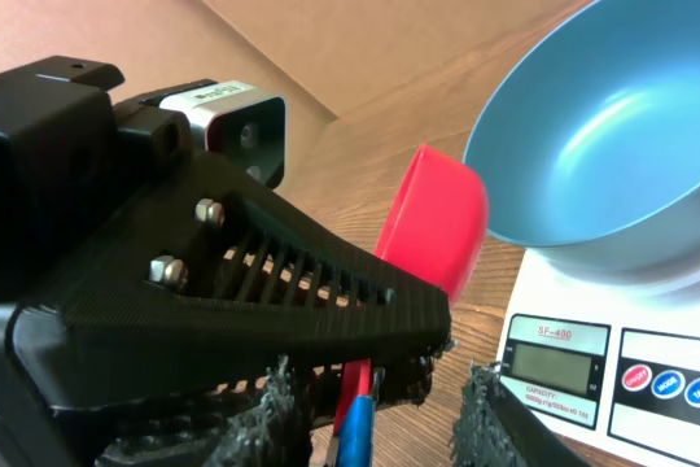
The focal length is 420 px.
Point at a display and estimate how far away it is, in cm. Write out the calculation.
Location: (546, 365)
Edge pixels: (514, 359), (587, 375)
Size in pixels = √((587 - 514)² + (375 - 359)²) = 75 px
Real size ≈ 4.6 cm
Distance from the camera = focal length · real size / size in pixels = 420 · 4.6 / 75 = 25.8 cm
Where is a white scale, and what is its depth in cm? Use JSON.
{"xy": [659, 365], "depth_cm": 20.5}
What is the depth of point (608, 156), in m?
0.269
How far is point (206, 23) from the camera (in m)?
0.828
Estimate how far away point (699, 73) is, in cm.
23.6
